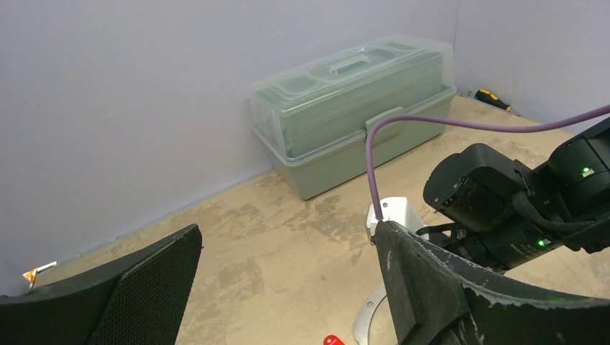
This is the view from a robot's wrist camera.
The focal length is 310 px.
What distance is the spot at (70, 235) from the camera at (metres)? 0.637 m
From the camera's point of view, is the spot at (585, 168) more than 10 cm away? yes
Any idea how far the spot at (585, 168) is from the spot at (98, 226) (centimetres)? 79.3 cm
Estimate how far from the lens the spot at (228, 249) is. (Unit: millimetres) 580 mm
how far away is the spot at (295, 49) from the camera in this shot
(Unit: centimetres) 68.0 cm
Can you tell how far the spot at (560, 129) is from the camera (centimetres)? 68.5 cm
